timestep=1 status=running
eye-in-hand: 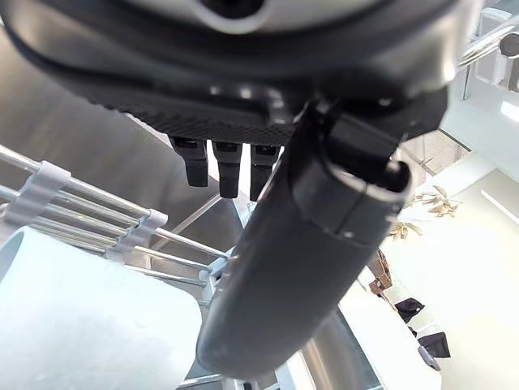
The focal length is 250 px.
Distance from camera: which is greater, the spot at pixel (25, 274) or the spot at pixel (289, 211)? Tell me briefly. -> Farther: the spot at pixel (25, 274)
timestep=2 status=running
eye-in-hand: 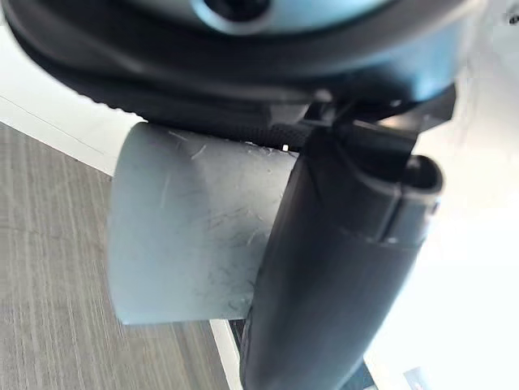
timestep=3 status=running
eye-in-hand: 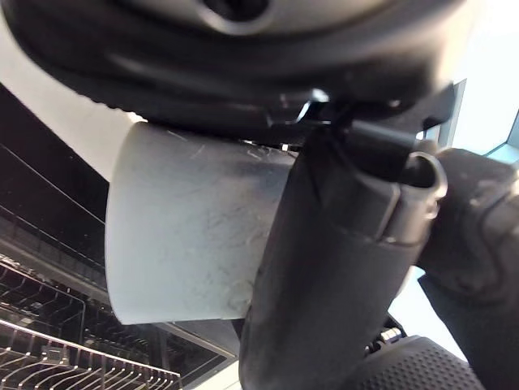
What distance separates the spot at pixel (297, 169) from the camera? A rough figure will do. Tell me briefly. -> I'd say 60 mm.
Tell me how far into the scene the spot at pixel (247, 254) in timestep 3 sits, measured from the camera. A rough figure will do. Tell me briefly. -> Close to 76 mm.
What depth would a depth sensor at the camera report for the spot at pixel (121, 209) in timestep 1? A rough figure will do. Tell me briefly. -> Roughly 223 mm from the viewpoint.
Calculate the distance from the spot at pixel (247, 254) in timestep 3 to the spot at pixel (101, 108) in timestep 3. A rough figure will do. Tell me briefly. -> Just about 131 mm.
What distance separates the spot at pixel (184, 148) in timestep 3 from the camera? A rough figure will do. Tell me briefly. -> 76 mm, roughly.
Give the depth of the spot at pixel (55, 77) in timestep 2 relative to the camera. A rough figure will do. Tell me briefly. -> It's 52 mm away.
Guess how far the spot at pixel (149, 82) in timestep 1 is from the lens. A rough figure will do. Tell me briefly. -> 48 mm or so.
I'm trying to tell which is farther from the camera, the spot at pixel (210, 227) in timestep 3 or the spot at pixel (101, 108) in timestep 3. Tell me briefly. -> The spot at pixel (101, 108) in timestep 3 is more distant.
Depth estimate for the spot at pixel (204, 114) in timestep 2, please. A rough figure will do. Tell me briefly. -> I'd say 60 mm.
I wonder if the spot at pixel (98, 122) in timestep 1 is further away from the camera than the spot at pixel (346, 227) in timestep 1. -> Yes.
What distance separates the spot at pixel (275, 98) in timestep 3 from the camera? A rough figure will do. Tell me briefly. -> Around 51 mm.
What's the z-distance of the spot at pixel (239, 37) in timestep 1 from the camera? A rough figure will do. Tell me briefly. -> Roughly 41 mm.
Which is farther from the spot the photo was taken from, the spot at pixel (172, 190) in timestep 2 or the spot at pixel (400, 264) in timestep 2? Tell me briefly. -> The spot at pixel (172, 190) in timestep 2 sits farther back.
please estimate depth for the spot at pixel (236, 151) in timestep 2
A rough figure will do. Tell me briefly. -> 83 mm, roughly.
